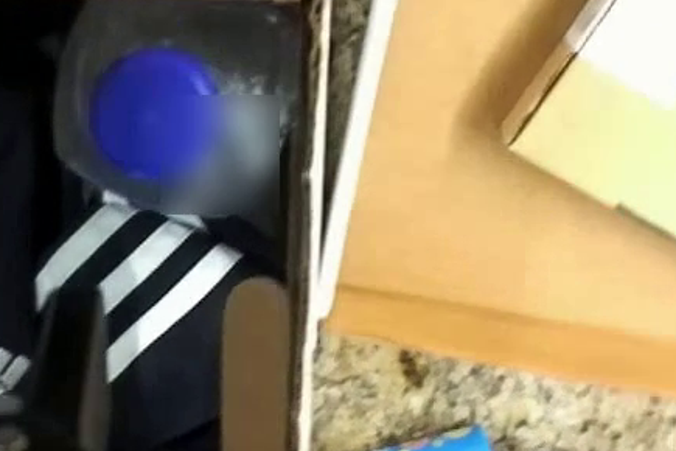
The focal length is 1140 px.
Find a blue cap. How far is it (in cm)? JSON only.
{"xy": [157, 115], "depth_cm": 25.7}
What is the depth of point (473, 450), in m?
0.59
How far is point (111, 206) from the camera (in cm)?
40.7
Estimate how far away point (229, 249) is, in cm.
40.9
